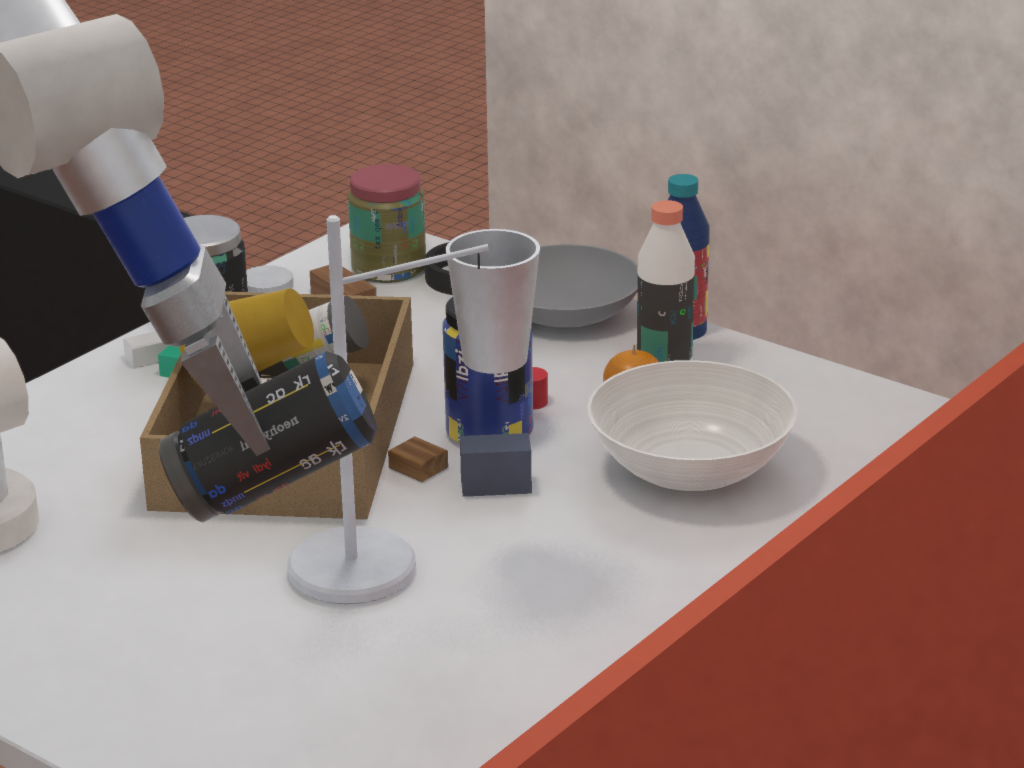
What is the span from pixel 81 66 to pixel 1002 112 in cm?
120.5

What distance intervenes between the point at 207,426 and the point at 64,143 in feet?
0.718

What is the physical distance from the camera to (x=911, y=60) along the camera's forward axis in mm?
2445

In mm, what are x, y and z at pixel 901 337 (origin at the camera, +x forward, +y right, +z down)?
(2587, 427, -51)

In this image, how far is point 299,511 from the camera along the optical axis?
82.79 inches

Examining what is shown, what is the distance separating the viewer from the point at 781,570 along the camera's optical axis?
5.935 feet

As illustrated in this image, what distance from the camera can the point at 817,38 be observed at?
2.507 meters

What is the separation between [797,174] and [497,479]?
0.650 metres

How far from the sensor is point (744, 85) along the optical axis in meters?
2.590

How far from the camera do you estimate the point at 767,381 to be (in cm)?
219.3

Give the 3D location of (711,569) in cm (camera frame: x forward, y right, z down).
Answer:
(201.9, 17.1, 15.9)

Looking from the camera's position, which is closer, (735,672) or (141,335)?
(735,672)

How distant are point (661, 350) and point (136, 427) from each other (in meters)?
0.514

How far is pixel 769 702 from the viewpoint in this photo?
1858 mm

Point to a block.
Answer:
(496, 464)

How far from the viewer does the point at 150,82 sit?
1500 millimetres

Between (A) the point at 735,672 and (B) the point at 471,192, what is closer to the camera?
(A) the point at 735,672
